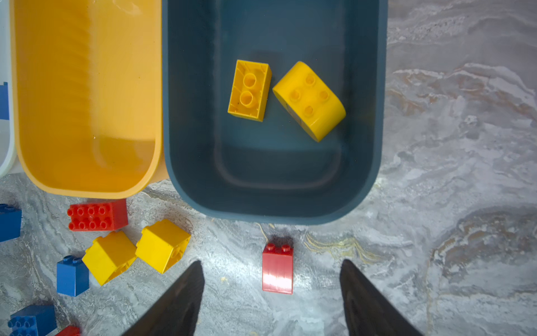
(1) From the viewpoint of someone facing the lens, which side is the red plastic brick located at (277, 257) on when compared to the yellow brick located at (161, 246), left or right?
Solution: left
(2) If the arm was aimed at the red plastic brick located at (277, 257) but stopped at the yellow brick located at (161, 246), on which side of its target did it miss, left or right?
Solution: left
